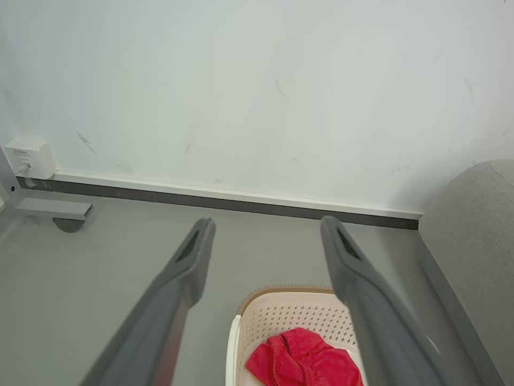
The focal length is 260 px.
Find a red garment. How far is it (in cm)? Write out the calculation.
Pixel: (303, 364)
Edge pixels: (250, 356), (350, 356)
Size in the image = 350 - 250 = 100 px
Physical size ≈ 18.8 cm
Depth = focal length × physical size / size in the image = 260 × 18.8 / 100 = 48.9 cm
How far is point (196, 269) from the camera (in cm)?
8.3
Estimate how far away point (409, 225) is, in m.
0.842
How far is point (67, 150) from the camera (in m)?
0.696
